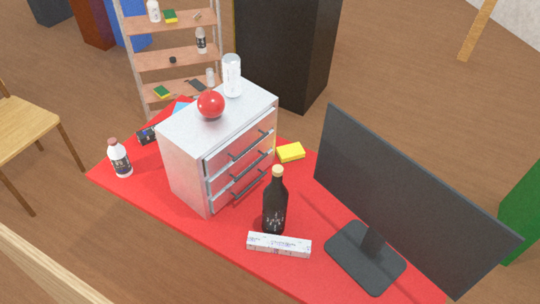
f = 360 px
quick check: the box near (279, 244) or the sponge near (290, 152) closer to cam? -> the box
Say which is more distant from the camera: the bottle near (119, 158) or pixel (416, 289). -> the bottle near (119, 158)
Please verify whether the lens is less than 210 centimeters from pixel (293, 242). Answer yes or no. -> yes
Distance of pixel (200, 192) from the lens? -> ~109.1 centimeters
the depth at pixel (346, 177)? -> ~101.0 centimeters
am i right that pixel (293, 140) is further from camera than pixel (275, 243)
Answer yes or no. -> yes
Estimate the distance that separates the sponge near (290, 152) and pixel (293, 242). -> ~37.4 centimeters
